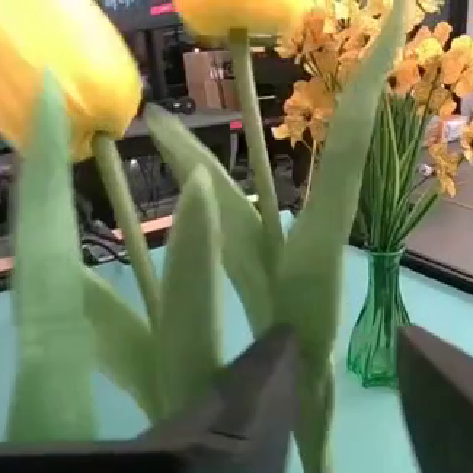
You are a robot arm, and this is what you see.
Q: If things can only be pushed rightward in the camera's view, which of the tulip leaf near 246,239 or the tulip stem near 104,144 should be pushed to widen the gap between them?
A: The tulip leaf.
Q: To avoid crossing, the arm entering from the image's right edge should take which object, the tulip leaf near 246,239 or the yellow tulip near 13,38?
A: The tulip leaf.
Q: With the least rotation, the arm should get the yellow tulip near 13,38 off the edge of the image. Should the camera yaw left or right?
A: Right.
